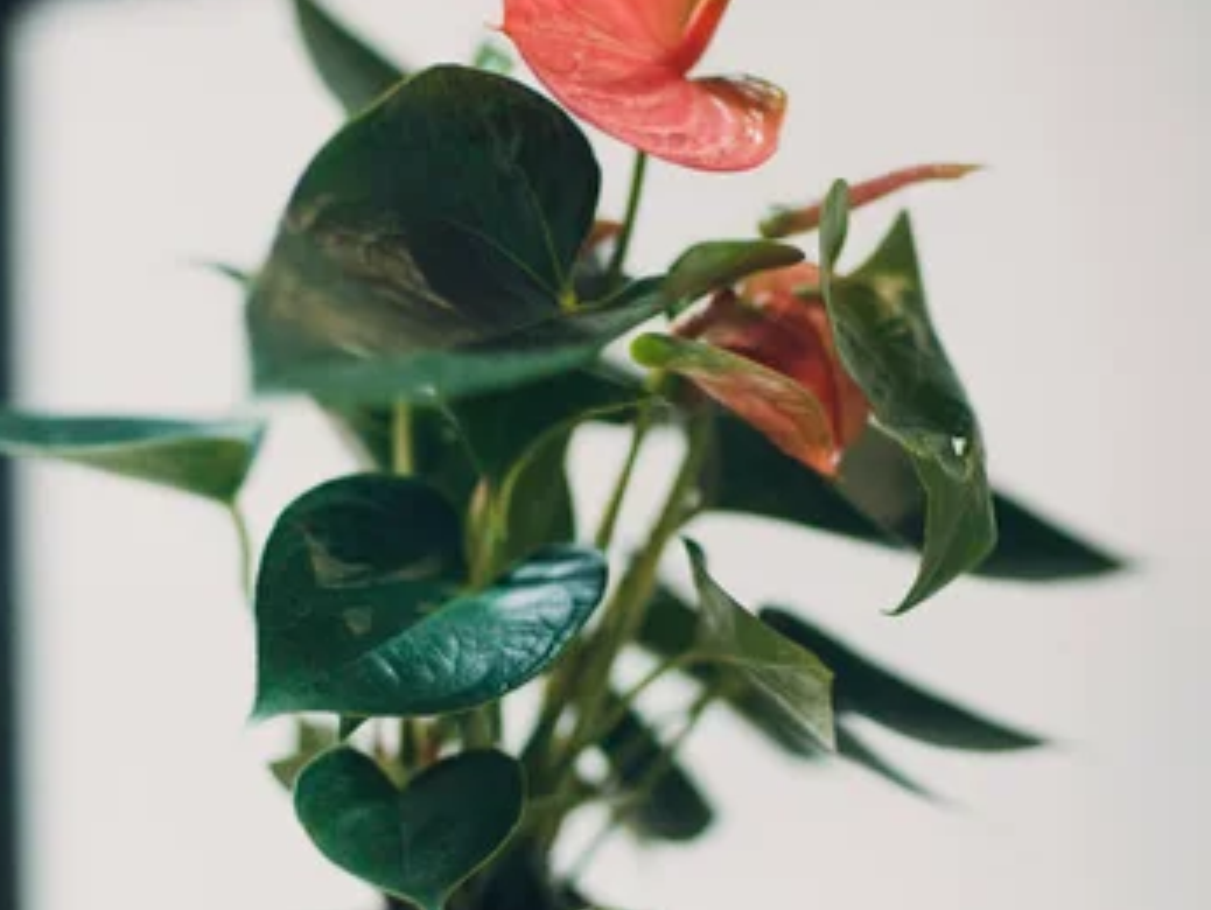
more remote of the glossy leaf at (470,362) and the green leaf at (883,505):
The green leaf.
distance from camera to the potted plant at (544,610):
746 mm.
